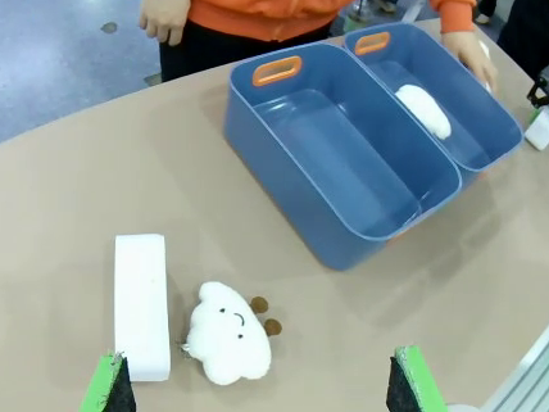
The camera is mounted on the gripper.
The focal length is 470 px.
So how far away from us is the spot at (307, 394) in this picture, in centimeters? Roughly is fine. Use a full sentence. The spot at (307, 394) lies at roughly 46 cm from the camera.
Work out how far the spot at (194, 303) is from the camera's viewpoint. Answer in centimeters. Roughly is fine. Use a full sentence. The spot at (194, 303) sits 48 cm from the camera.
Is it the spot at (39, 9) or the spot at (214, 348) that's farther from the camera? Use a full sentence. Ranking the spot at (39, 9) and the spot at (214, 348) by depth, the farther comes out as the spot at (39, 9).
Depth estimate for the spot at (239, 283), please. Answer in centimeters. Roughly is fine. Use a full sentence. Looking through the camera, the spot at (239, 283) is about 51 cm away.
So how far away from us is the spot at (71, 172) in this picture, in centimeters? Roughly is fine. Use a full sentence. From where the picture was taken, the spot at (71, 172) is about 52 cm away.
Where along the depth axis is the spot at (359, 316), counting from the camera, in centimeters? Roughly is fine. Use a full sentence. In camera coordinates, the spot at (359, 316) has a depth of 52 cm.
